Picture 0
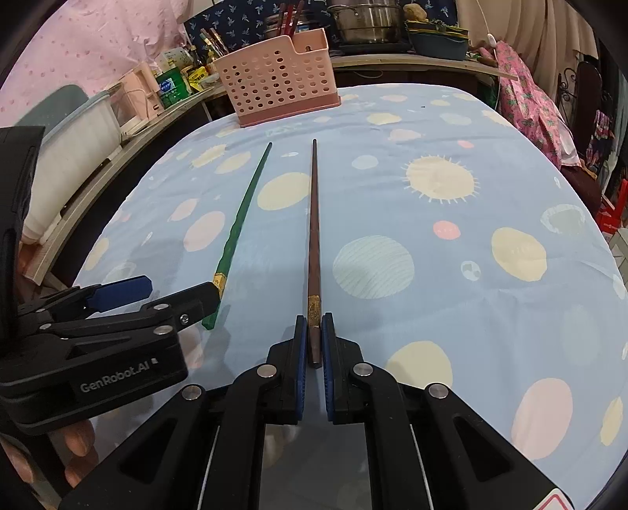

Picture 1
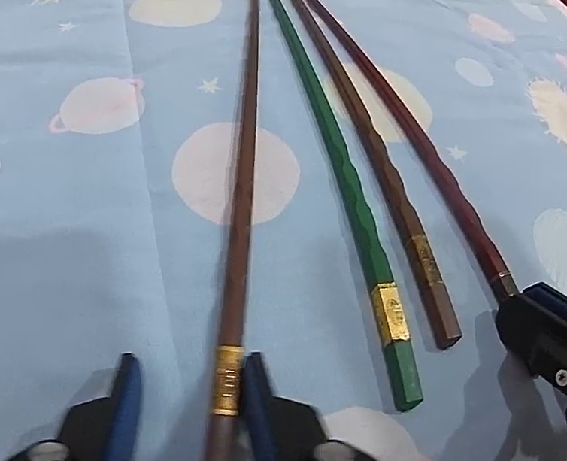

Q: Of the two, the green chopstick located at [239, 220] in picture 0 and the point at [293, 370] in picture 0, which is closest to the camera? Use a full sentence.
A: Of the green chopstick located at [239, 220] in picture 0 and the point at [293, 370] in picture 0, the shallower in depth is the point at [293, 370] in picture 0.
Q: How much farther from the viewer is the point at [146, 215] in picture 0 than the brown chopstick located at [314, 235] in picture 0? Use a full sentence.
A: The point at [146, 215] in picture 0 is more remote from the camera than the brown chopstick located at [314, 235] in picture 0 by 4.1 inches.
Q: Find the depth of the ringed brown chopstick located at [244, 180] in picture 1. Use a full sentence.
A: The distance between the lens and the ringed brown chopstick located at [244, 180] in picture 1 is 6.5 inches.
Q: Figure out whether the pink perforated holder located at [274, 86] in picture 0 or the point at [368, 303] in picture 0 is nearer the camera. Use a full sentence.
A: Of the point at [368, 303] in picture 0 and the pink perforated holder located at [274, 86] in picture 0, the lower depth value goes to the point at [368, 303] in picture 0.
